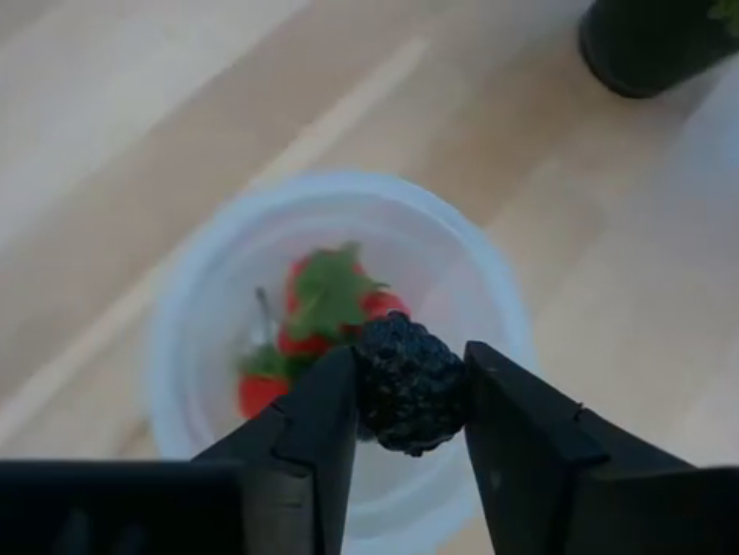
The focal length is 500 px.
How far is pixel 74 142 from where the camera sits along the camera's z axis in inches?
8.36

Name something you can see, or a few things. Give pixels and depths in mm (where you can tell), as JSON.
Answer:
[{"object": "clear round cup", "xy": [227, 293]}, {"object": "dark berry", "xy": [408, 404], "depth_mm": 94}]

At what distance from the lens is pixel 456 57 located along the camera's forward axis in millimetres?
264

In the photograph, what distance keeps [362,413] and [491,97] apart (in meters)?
0.216

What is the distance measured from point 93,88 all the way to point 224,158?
0.211ft

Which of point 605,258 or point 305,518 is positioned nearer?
point 305,518

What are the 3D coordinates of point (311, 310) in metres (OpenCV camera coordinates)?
(-0.021, 0.012, 0.180)

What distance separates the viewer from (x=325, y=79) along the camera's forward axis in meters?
0.245

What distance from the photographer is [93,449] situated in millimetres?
190

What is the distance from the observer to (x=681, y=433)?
0.246 metres

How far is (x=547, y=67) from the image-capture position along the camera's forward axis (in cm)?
27.6

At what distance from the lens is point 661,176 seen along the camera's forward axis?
27.7 centimetres

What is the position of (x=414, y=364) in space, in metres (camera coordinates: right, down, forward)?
(0.009, 0.017, 0.097)

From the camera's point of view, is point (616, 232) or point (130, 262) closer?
point (130, 262)

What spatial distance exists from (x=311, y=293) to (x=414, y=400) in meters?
0.093

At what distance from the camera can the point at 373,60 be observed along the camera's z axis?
253 mm

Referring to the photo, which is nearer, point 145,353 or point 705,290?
point 145,353

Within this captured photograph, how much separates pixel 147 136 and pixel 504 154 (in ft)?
0.566
